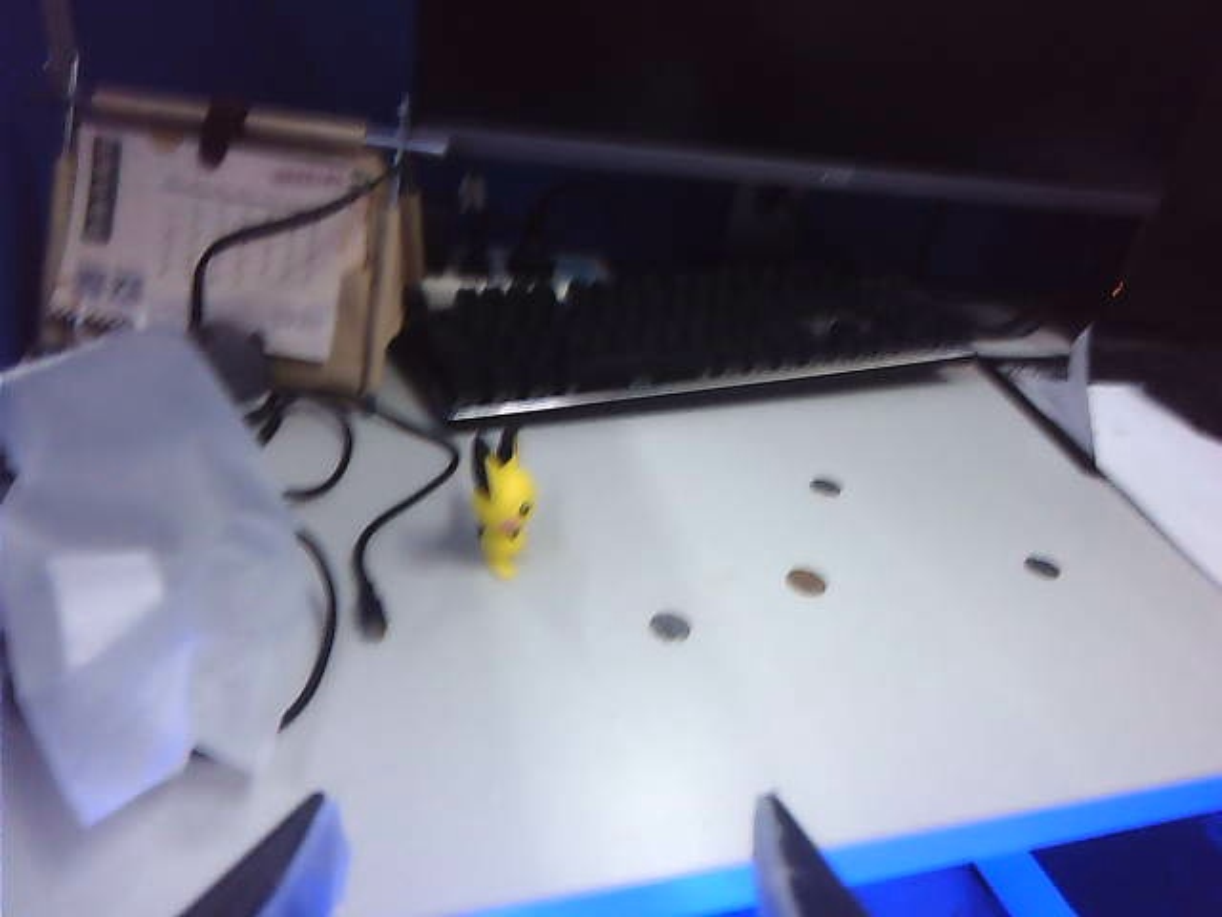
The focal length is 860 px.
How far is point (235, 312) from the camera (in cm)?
51.1
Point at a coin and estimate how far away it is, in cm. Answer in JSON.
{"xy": [806, 583], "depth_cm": 43.8}
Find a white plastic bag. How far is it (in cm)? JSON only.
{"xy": [115, 575], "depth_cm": 33.5}
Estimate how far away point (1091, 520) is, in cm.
53.4
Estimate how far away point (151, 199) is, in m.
0.509
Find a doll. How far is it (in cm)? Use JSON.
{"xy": [501, 512], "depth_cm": 39.1}
